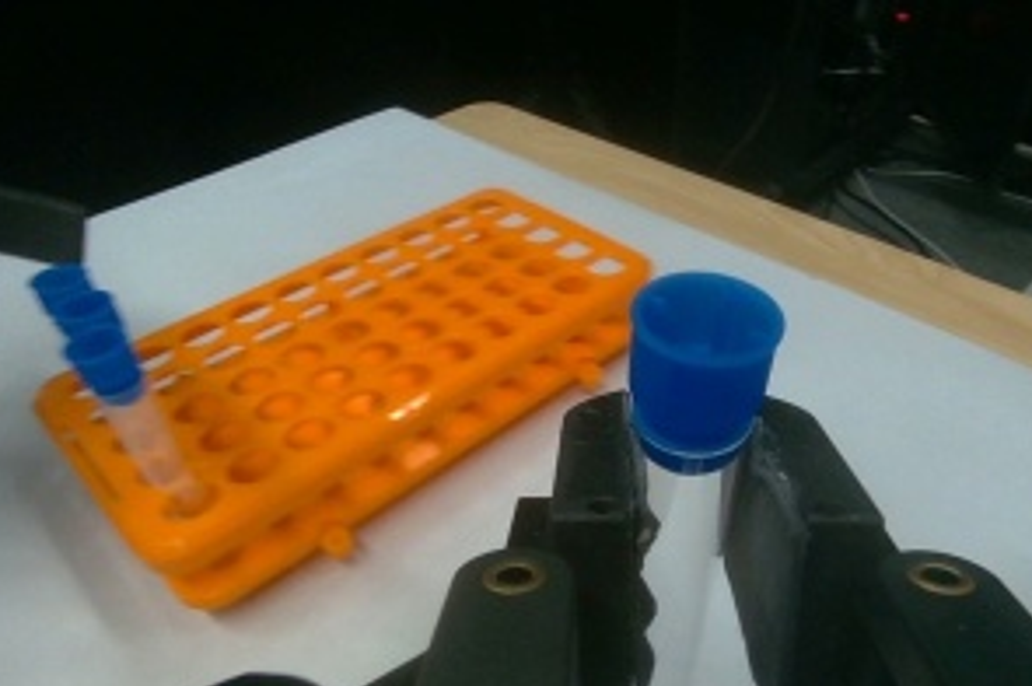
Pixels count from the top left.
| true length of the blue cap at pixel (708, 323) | 0.021 m |
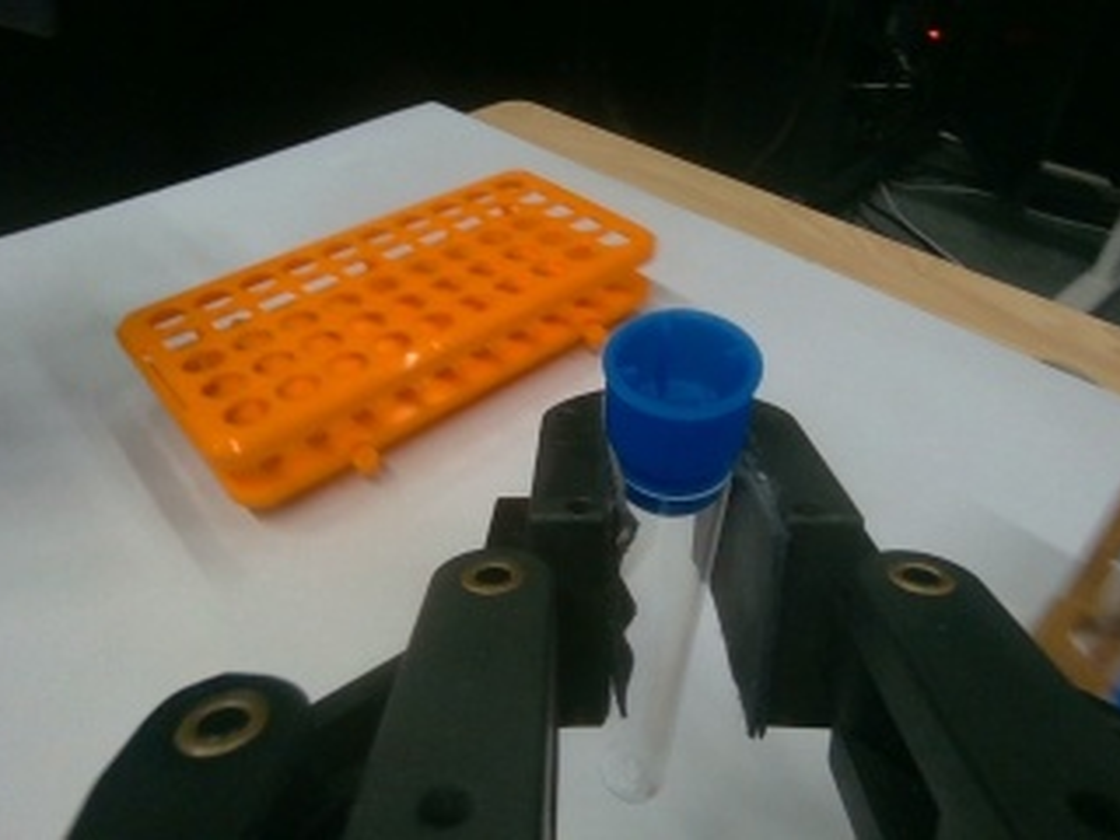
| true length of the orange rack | 0.235 m |
